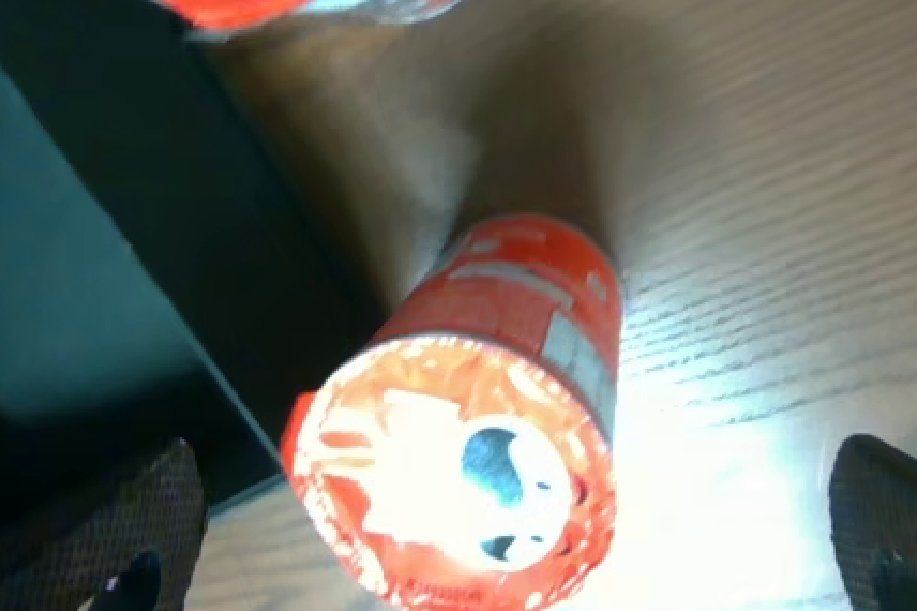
you're the gripper. is the container at column 448, row 442 less than 10 centimetres from your fingertips?
yes
